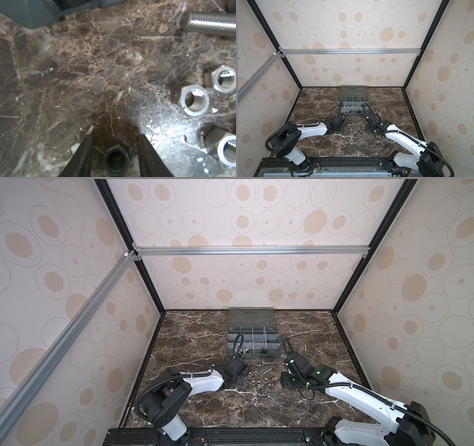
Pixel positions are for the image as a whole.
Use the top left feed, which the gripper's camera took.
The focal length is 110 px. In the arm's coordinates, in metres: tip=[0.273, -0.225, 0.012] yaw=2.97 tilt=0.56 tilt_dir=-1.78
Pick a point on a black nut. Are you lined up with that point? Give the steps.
Black nut: pixel (116, 157)
Going straight down, the gripper lands at: (115, 140)
Gap right in the picture ≈ 0.002 m
Gap up in the picture ≈ -0.015 m
Picture right, in the arm's axes = (cos(yaw), sin(yaw)) = (cos(2.97), sin(2.97)) = (-0.985, 0.171)
Picture up, in the arm's axes = (-sin(yaw), cos(yaw)) = (-0.171, -0.985)
Move = gap right × picture right + gap up × picture up = 0.002 × (-0.985, 0.171) + (-0.015) × (-0.171, -0.985) = (0.001, 0.015) m
New position = tip + move = (0.273, -0.225) + (0.001, 0.015) = (0.274, -0.210) m
Length of the move = √(0.001² + 0.015²) = 0.015 m
Lined up (within 0.02 m)? 0.015 < 0.02, so yes
